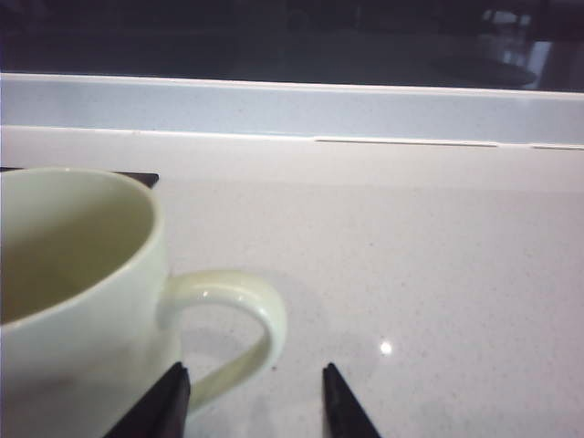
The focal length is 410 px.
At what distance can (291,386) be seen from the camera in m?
0.183

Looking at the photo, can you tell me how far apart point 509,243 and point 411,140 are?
0.611 feet

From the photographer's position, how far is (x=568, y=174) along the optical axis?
392 millimetres

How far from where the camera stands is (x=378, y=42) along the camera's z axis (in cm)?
42.0

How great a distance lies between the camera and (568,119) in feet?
1.407

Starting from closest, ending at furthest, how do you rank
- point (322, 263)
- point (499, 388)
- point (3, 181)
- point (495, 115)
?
point (3, 181) < point (499, 388) < point (322, 263) < point (495, 115)

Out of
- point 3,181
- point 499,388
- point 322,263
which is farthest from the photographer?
point 322,263

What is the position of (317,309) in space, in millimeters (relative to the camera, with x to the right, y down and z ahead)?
(11, 50, 225)

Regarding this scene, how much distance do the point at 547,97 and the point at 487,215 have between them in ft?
0.621

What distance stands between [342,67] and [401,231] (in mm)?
215

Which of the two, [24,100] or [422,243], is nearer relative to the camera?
[422,243]

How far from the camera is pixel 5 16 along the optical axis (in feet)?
1.358

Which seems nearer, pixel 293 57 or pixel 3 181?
pixel 3 181

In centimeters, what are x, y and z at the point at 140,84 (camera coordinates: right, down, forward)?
(-16.0, -13.7, 42.7)

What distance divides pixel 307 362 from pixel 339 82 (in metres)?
0.326

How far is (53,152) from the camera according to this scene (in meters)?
0.399

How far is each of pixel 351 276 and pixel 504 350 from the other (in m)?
0.088

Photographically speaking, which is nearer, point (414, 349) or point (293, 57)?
point (414, 349)

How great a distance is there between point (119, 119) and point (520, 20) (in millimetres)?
420

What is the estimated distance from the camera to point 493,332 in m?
0.215

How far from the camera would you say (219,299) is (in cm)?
12.2

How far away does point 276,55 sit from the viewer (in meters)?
0.428

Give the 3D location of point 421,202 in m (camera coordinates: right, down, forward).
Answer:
(0.100, -0.013, 0.336)
